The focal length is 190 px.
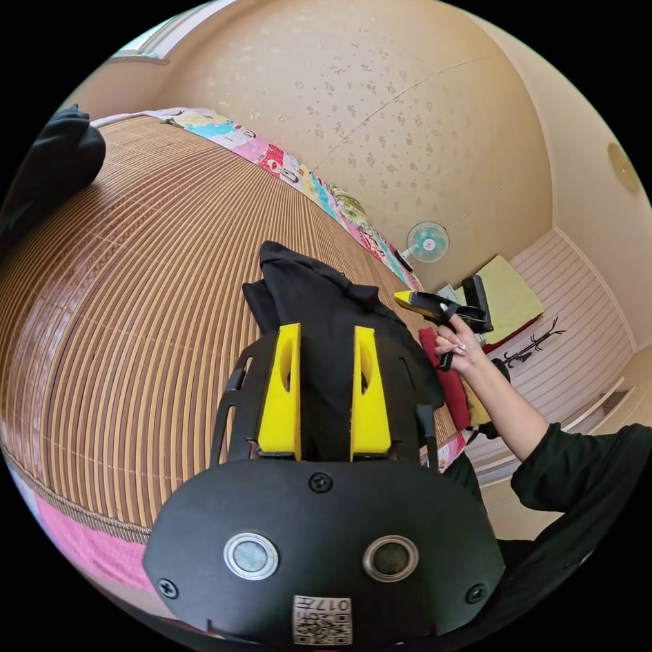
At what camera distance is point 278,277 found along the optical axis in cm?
28.1

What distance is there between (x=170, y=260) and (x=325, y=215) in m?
0.731

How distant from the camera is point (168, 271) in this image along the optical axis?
0.611 feet

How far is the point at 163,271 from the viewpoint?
7.19 inches

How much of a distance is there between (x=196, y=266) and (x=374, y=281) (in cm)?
62.2

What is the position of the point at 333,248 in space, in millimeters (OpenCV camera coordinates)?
(24, -252, 607)

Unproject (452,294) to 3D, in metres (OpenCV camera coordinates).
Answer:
(1.774, -0.458, 2.379)

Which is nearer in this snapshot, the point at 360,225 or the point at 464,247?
the point at 360,225

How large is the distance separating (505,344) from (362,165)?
274.5 cm

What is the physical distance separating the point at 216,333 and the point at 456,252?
2.701 m

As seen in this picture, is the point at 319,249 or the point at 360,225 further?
the point at 360,225

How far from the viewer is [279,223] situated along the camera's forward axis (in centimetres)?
44.2

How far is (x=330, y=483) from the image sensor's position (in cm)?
4.5

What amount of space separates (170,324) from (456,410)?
0.743 meters

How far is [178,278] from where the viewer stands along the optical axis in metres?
0.193

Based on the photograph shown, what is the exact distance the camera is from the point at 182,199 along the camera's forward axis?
257mm

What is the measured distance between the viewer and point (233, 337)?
208 mm

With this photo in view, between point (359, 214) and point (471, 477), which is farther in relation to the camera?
point (359, 214)

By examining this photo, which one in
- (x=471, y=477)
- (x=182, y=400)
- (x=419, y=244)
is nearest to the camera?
(x=182, y=400)

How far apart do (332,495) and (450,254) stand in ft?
8.846

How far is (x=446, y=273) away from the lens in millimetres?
2287

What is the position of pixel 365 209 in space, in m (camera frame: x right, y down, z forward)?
(0.355, -1.075, 1.589)

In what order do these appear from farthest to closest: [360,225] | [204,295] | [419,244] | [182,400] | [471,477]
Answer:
[419,244], [360,225], [471,477], [204,295], [182,400]
